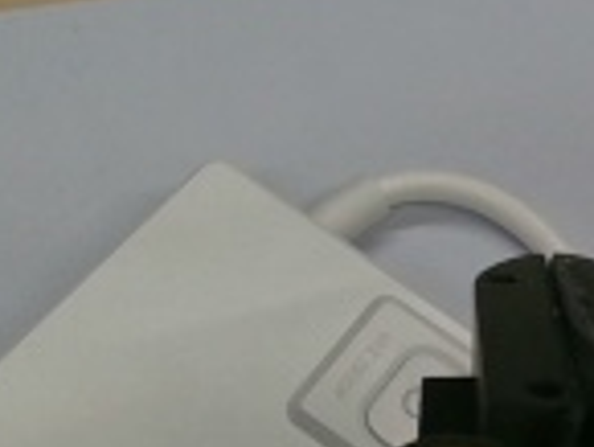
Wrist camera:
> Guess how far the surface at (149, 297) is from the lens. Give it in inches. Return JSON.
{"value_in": 6.5}
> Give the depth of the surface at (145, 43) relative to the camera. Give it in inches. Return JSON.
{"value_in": 8.9}
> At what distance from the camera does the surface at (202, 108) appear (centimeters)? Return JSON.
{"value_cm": 21.6}
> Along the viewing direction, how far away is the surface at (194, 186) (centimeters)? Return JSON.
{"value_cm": 17.7}
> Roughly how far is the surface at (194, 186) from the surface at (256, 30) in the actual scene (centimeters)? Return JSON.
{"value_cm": 6.5}
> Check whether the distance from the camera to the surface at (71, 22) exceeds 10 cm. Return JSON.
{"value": true}
